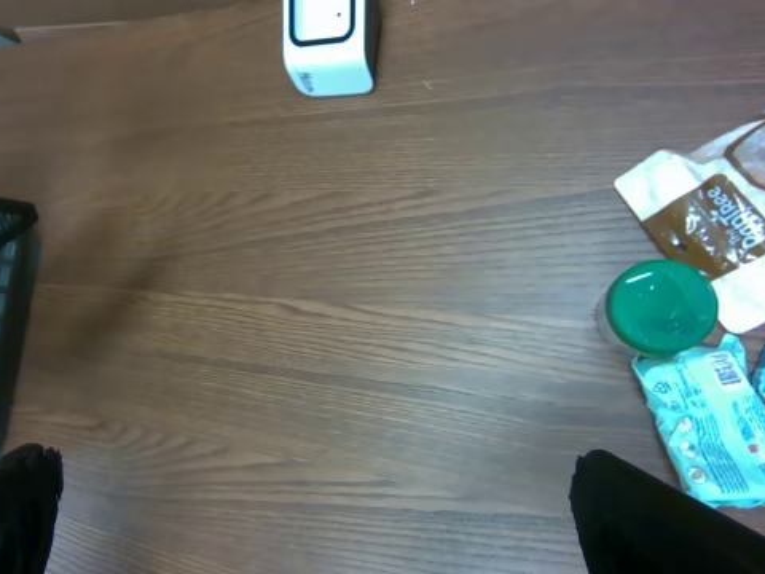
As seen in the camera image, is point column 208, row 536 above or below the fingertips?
below
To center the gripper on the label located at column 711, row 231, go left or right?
right
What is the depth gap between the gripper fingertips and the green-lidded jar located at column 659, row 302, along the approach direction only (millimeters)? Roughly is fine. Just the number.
248
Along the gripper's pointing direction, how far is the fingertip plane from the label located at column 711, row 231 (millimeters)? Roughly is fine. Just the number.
316
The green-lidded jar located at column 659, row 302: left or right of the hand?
right
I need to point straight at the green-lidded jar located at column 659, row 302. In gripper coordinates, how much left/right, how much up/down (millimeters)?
right by 228; down by 87
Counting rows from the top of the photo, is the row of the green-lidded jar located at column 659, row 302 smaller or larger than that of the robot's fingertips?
smaller
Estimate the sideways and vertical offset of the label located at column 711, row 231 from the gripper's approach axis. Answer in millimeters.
right by 301; down by 58
